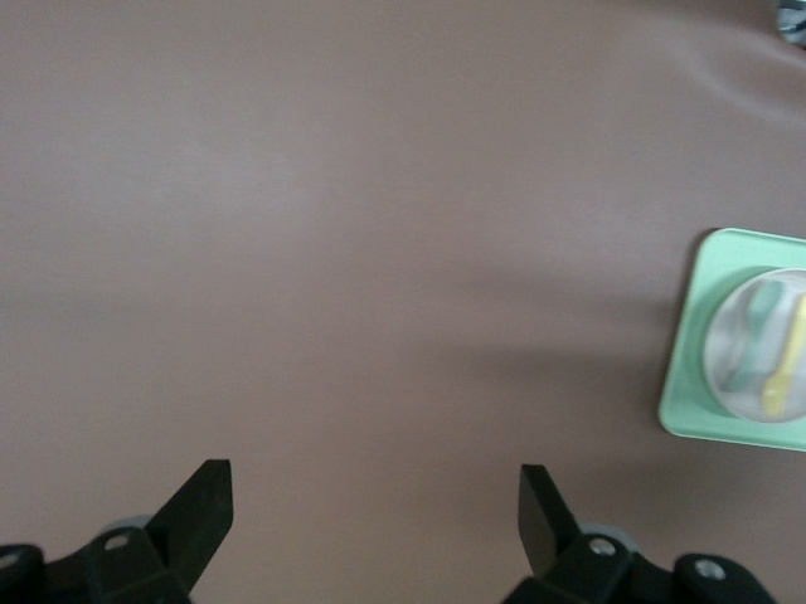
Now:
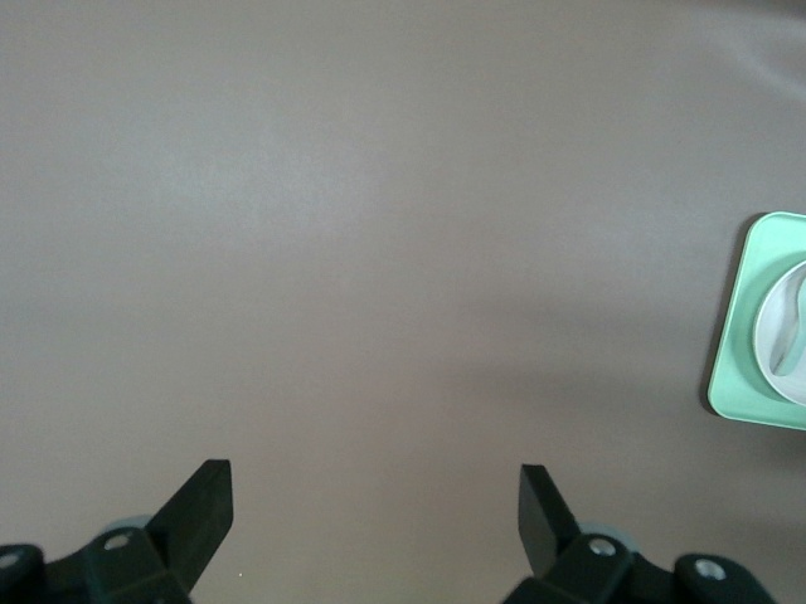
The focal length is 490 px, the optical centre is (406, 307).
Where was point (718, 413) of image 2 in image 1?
[669, 431]
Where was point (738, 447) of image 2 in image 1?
[689, 462]
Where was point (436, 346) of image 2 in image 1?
[382, 369]
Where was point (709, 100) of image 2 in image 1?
[662, 110]
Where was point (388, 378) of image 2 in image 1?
[332, 402]
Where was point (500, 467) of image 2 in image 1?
[451, 491]
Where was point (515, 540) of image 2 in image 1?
[467, 564]
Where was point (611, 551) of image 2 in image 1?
on the gripper
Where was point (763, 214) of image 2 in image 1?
[715, 229]
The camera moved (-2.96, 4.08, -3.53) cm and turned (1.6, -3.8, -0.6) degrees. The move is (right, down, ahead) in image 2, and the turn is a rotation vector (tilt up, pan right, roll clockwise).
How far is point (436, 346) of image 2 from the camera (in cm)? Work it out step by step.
Match in image 1: (382, 369)
Lens distortion: small
With the camera's turn undone = (382, 369) rotated by (-1.6, 3.8, 0.6) degrees = (414, 383)
Shift in y = 383 - 346 = 37 px
Pixels from centre = 383 - 307 = 76 px
Depth = (focal length * move down - pixels from centre * move ahead) / shift = (490 * 4.08 - 76 * (-3.53)) / 37 = (1999.2 - (-268.28)) / 37 = 2267.48 / 37 = 61.3 cm
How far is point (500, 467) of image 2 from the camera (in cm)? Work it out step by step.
Match in image 1: (451, 491)
Lens distortion: small
With the camera's turn undone = (451, 491) rotated by (-1.6, 3.8, 0.6) degrees = (483, 509)
Shift in y = 509 - 467 = 42 px
Pixels from centre = 509 - 307 = 202 px
Depth = (focal length * move down - pixels from centre * move ahead) / shift = (490 * 4.08 - 202 * (-3.53)) / 42 = (1999.2 - (-713.06)) / 42 = 2712.26 / 42 = 64.6 cm
